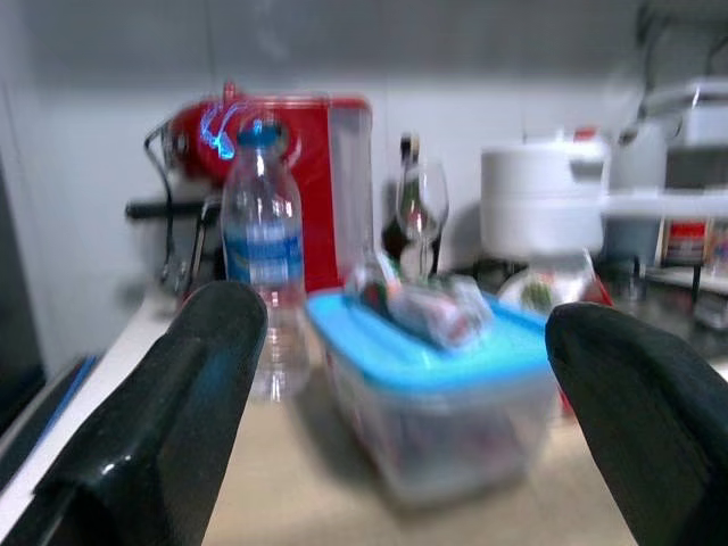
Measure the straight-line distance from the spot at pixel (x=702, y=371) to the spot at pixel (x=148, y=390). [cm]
7.7
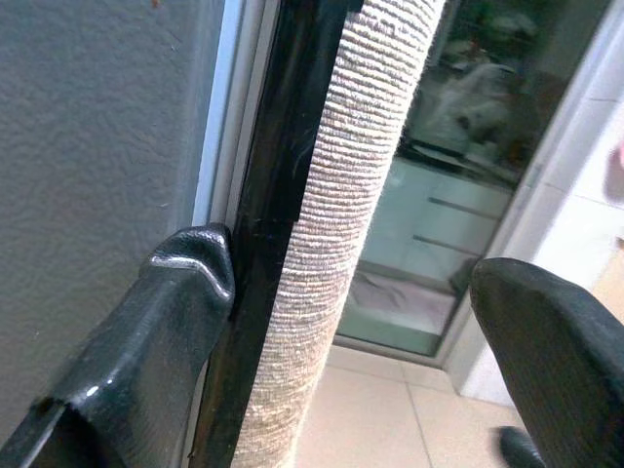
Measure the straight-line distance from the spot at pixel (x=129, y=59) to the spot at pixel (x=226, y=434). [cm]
9.8
